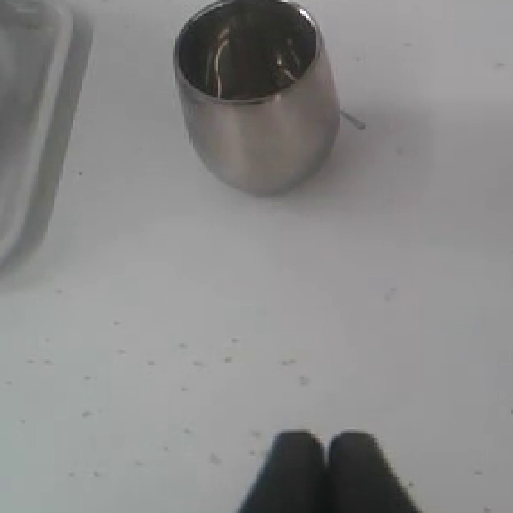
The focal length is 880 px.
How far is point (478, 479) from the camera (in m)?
0.361
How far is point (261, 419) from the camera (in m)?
0.383
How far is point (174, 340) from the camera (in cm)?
40.8
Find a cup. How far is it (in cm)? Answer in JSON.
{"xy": [252, 68], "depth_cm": 44.0}
